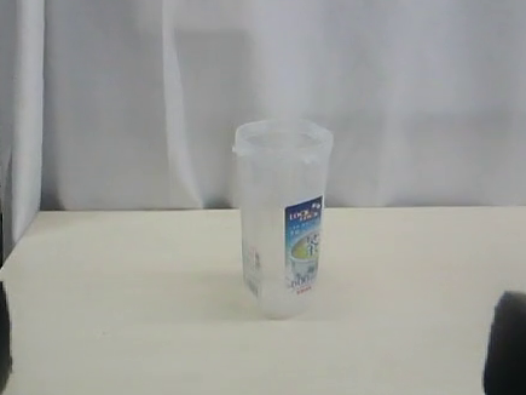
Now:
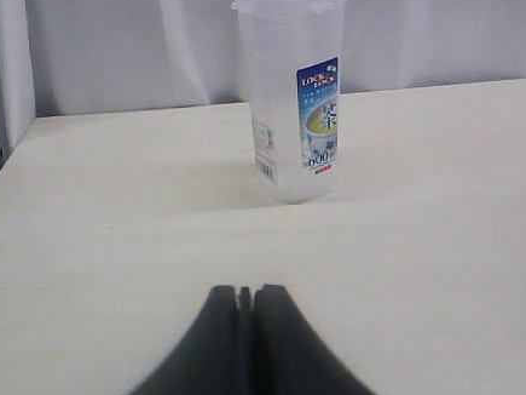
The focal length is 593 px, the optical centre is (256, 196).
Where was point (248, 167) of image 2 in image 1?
[236, 278]
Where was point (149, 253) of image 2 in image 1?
[139, 363]
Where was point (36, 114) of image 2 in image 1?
[40, 208]
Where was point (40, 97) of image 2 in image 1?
[45, 193]
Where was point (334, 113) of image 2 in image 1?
[316, 242]
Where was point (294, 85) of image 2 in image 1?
[282, 219]
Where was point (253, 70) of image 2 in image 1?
[246, 201]
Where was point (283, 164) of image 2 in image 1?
[268, 284]
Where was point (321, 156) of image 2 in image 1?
[302, 279]
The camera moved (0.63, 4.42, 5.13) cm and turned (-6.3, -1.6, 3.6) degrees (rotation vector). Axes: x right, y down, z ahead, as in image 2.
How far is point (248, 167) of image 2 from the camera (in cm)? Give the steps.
In image 1: (236, 278)
Lens distortion: small
Without the rotation = (236, 278) rotated by (6.3, 1.6, -3.6) degrees = (256, 213)
Shift in y = 213 − 167 = 46 px
Pixels from centre = 213 − 196 = 17 px
Depth = (focal length × move down − pixels from centre × move ahead) / shift = (593 × 4.42 − 17 × 5.13) / 46 = (2621.06 − 87.21) / 46 = 2533.85 / 46 = 55.1 cm
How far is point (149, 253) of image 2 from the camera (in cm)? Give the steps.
In image 1: (139, 363)
Lens distortion: small
Without the rotation = (139, 363) rotated by (6.3, 1.6, -3.6) degrees = (167, 300)
Shift in y = 300 − 253 = 47 px
Pixels from centre = 300 − 196 = 104 px
Depth = (focal length × move down − pixels from centre × move ahead) / shift = (593 × 4.42 − 104 × 5.13) / 47 = (2621.06 − 533.52) / 47 = 2087.54 / 47 = 44.4 cm
